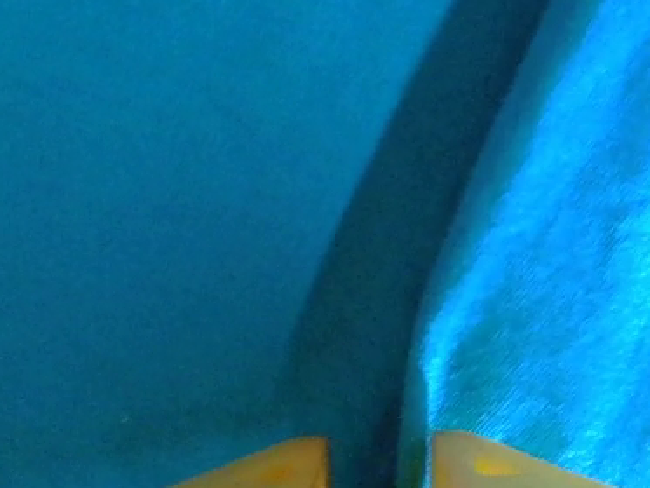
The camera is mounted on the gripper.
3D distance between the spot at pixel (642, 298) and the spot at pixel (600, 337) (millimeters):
8
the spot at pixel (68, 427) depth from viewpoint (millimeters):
100
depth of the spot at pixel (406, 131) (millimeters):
87
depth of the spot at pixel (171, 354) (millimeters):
96
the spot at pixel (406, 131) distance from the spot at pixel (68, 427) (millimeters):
63
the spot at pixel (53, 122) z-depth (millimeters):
79
